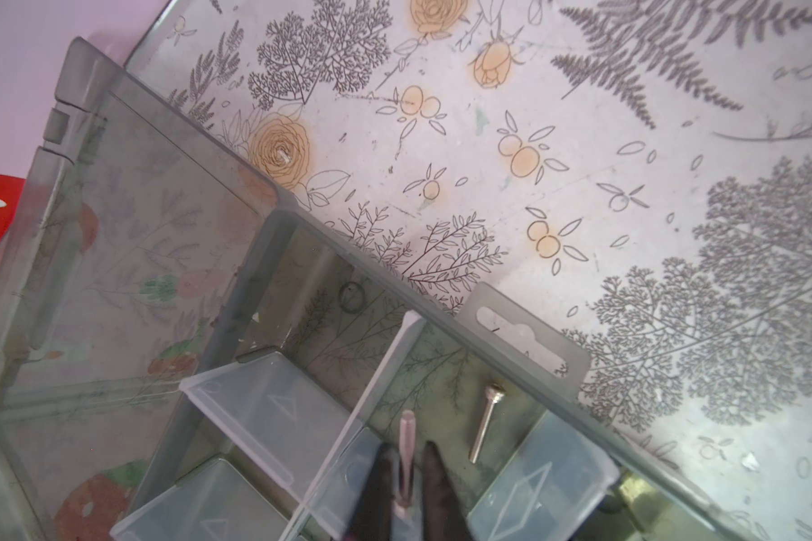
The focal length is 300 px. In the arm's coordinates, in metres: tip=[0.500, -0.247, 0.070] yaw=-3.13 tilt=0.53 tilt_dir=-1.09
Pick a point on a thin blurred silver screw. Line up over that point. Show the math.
Thin blurred silver screw: pixel (408, 431)
Where the gripper would land: (412, 452)
Offset right in the picture ≈ -0.002 m
Offset up in the picture ≈ 0.006 m
Picture right, in the arm's axes = (cos(yaw), sin(yaw)) = (cos(-3.13), sin(-3.13)) = (-1.000, -0.012)
Picture up, in the arm's axes = (-sin(yaw), cos(yaw)) = (0.012, -1.000)
Move = offset right × picture right + offset up × picture up = -0.002 × (-1.000, -0.012) + 0.006 × (0.012, -1.000) = (0.002, -0.006) m
New position = tip + move = (0.500, -0.247) + (0.002, -0.006) = (0.502, -0.253) m
Distance to move = √(0.002² + (-0.006)²) = 0.006 m
Already lined up (within 0.02 m)? 0.006 < 0.02, so yes
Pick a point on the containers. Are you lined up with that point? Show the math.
Containers: pixel (439, 376)
Where the gripper would land: (412, 452)
Offset right in the picture ≈ -0.001 m
Offset up in the picture ≈ 0.008 m
Picture right, in the arm's axes = (cos(yaw), sin(yaw)) = (cos(-3.13), sin(-3.13)) = (-1.000, -0.012)
Picture up, in the arm's axes = (-sin(yaw), cos(yaw)) = (0.012, -1.000)
Move = offset right × picture right + offset up × picture up = -0.001 × (-1.000, -0.012) + 0.008 × (0.012, -1.000) = (0.001, -0.008) m
New position = tip + move = (0.500, -0.247) + (0.001, -0.008) = (0.501, -0.255) m
Distance to move = √(0.001² + (-0.008)²) = 0.008 m
Lined up (within 0.02 m)? 0.008 < 0.02, so yes
